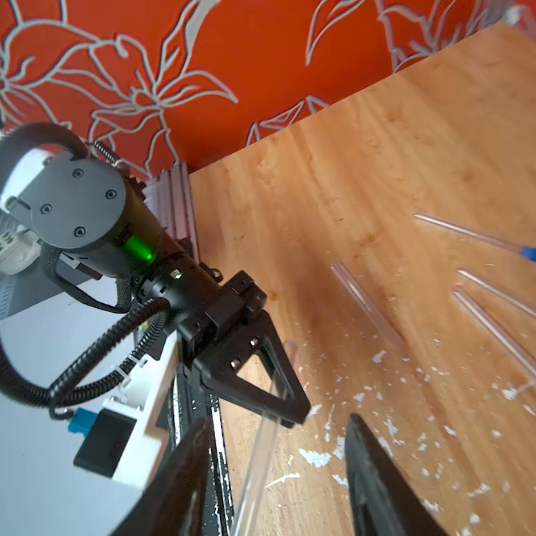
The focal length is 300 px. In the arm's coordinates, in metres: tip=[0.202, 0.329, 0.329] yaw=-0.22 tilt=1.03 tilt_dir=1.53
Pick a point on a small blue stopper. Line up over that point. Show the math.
Small blue stopper: at (533, 253)
Where the gripper would land: (356, 450)
Offset right in the image ≈ 0.250 m
Offset up in the image ≈ 0.205 m
Image right, in the arm's axes = (cos(yaw), sin(yaw)) = (cos(-0.22), sin(-0.22)) = (0.976, -0.218)
Image up, in the arm's axes = (-sin(yaw), cos(yaw)) = (0.218, 0.976)
Move = offset right × image right + offset up × image up = 0.250 × (0.976, -0.218) + 0.205 × (0.218, 0.976) = (0.289, 0.146) m
New position = tip + move = (0.202, 0.329) + (0.289, 0.146) = (0.491, 0.475) m
Length of the move = √(0.289² + 0.146²) = 0.324 m
Lined up to begin with (within 0.02 m)? 0.324 ≥ 0.02, so no
